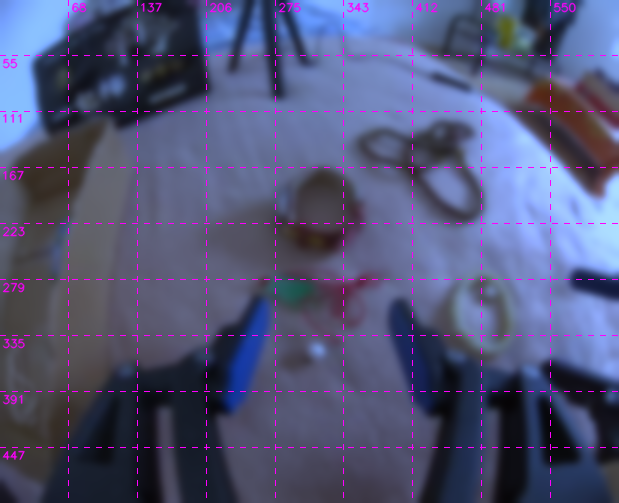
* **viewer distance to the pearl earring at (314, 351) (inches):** 5
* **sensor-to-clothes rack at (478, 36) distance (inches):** 46
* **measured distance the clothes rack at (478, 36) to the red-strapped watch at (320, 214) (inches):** 85
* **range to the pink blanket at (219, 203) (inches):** 7
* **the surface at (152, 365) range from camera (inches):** 5
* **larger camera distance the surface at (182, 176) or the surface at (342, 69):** surface at (342, 69)
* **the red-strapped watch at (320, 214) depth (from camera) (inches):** 7
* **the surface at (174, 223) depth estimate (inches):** 7
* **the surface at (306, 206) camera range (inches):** 7
